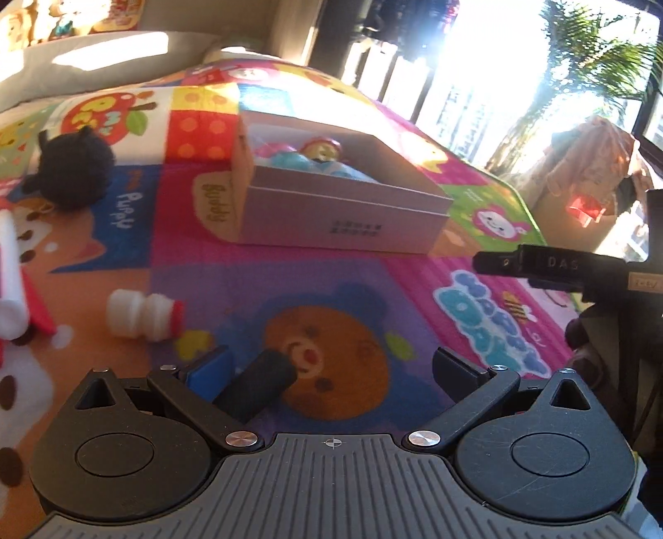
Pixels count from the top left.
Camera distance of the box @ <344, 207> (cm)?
24.7 cm
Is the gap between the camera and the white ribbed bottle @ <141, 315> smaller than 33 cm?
Yes
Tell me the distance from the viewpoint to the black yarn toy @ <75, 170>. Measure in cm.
18.3 cm
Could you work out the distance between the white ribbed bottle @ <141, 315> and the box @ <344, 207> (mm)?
171 mm
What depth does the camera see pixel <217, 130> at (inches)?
14.3 in
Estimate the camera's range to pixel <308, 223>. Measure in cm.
24.6 cm
